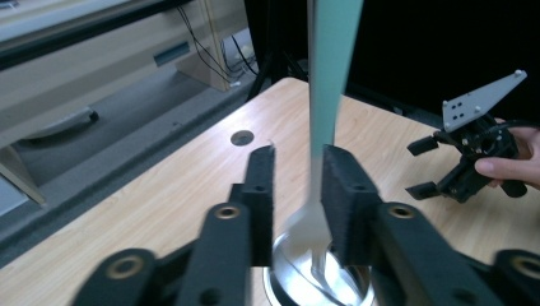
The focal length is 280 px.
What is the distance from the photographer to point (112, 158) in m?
1.445

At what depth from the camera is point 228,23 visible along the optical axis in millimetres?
1561

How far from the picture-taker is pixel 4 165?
1.132 meters

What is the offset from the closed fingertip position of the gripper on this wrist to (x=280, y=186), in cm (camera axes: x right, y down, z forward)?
(0.9, 5.0, 36.4)

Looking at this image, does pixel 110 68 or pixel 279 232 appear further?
pixel 110 68

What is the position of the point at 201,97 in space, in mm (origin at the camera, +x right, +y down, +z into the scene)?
(-438, -356, 1769)

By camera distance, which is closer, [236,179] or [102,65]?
[236,179]

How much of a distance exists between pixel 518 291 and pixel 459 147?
15.12 inches

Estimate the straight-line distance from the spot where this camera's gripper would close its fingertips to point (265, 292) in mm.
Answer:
299

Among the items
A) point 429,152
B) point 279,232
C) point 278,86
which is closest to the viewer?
point 279,232

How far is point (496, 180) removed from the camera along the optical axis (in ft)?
1.121

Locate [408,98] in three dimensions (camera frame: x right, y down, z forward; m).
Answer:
(0.610, -0.241, 1.217)

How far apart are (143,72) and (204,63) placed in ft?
1.448

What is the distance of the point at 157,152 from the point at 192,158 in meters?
0.993

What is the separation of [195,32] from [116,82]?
47.2 centimetres

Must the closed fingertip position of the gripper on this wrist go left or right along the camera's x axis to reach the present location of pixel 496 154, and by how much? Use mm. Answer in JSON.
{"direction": "right", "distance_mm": 251}

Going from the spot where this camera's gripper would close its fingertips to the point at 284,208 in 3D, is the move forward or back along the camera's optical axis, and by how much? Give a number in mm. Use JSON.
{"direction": "forward", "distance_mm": 333}

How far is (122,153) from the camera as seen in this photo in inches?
57.62

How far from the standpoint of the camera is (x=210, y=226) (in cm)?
6.4

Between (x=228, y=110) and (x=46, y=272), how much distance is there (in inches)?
51.52

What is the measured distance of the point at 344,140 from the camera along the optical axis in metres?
0.541

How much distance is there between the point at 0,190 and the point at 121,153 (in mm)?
486

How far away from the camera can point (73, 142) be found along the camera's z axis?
158.1cm

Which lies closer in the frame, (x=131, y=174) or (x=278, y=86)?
(x=278, y=86)

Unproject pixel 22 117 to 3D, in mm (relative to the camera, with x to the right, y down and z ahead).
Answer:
(-991, -141, 1096)

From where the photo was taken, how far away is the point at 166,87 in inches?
75.47

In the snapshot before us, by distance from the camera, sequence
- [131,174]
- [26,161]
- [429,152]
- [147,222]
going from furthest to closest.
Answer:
[26,161]
[131,174]
[429,152]
[147,222]
